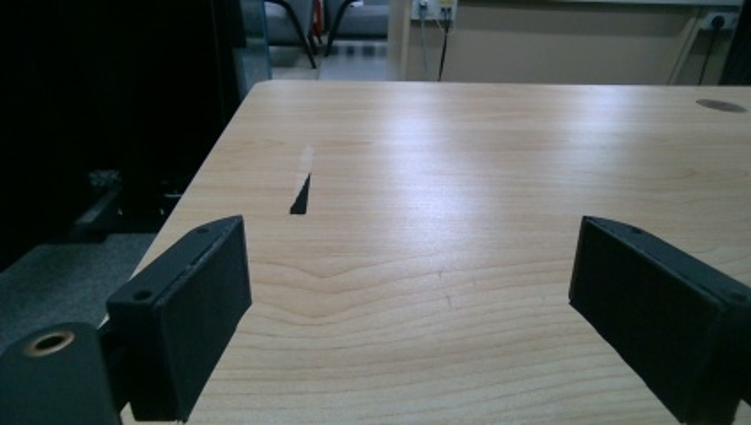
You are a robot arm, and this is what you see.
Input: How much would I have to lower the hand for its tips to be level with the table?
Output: About 6.2 centimeters.
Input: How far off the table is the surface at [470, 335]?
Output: About 0.0 centimeters.
